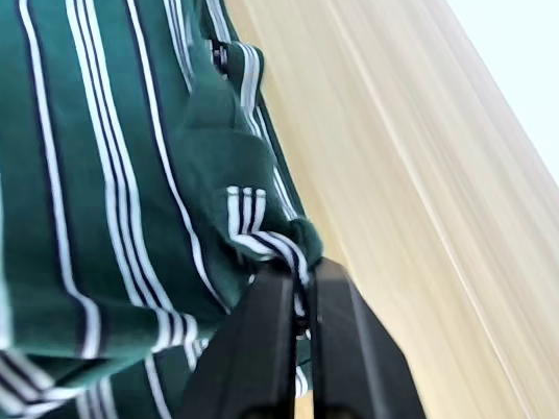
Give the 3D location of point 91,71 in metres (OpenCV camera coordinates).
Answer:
(-0.093, -0.067, 0.161)

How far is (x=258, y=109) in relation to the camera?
21.4 centimetres

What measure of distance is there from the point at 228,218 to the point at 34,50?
140 mm

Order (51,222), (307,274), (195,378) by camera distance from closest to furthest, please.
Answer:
(195,378)
(307,274)
(51,222)

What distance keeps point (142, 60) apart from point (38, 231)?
0.334ft

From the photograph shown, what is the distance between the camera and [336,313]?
65mm

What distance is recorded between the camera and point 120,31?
176 mm

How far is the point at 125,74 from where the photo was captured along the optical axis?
166mm

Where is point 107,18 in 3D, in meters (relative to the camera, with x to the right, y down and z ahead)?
(-0.091, -0.101, 0.177)

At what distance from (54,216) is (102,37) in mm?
101

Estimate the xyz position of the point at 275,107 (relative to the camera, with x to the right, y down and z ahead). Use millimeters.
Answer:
(-3, -71, 231)

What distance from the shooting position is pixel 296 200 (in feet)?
0.65

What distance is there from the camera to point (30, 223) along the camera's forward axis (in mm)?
124

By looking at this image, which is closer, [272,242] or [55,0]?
[272,242]

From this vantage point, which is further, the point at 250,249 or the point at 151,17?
the point at 151,17

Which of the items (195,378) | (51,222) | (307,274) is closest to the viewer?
(195,378)

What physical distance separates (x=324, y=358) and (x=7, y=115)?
0.548 ft

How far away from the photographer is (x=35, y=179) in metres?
0.13

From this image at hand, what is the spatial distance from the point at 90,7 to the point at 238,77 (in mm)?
83

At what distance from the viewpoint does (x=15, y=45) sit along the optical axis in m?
0.15

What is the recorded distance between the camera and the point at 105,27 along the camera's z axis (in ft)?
0.57

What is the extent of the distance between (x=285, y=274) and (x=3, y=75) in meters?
0.16

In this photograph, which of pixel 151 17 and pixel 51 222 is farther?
pixel 151 17
